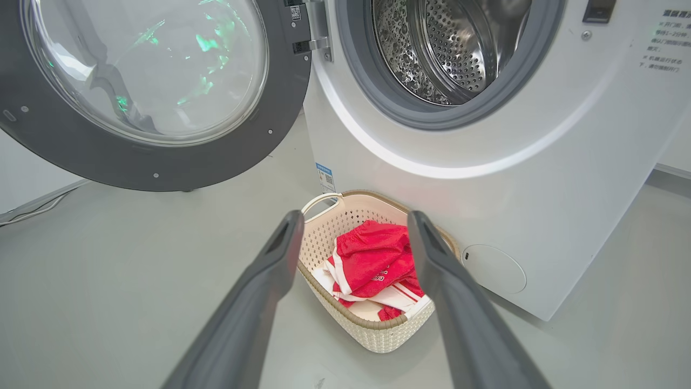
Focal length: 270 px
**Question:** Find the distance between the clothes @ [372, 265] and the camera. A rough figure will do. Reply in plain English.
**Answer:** Relative to the camera, the clothes @ [372, 265] sits at a depth of 423 mm.

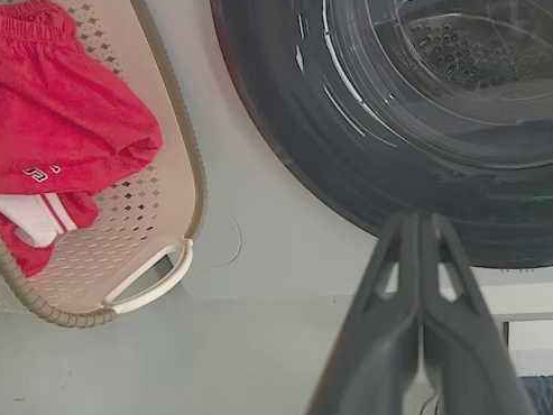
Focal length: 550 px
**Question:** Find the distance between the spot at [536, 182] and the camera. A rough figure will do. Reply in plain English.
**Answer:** Relative to the camera, the spot at [536, 182] sits at a depth of 435 mm.

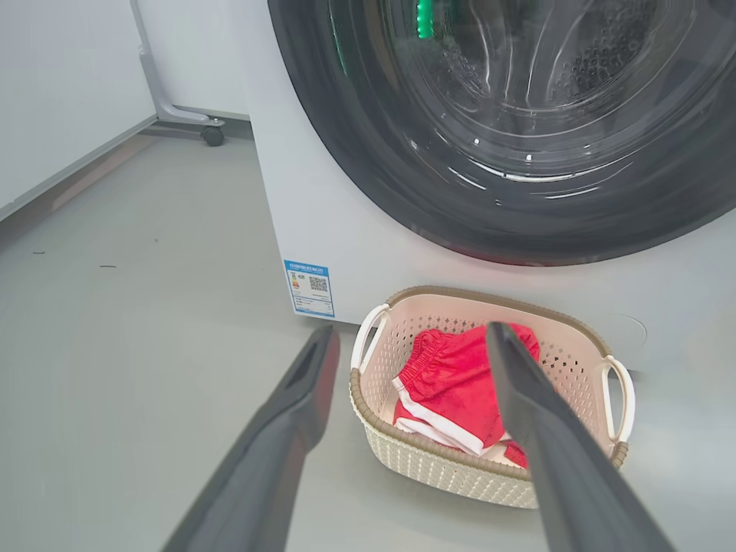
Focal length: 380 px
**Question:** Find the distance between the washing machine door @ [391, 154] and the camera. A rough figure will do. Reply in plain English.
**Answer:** Relative to the camera, the washing machine door @ [391, 154] sits at a depth of 368 mm.

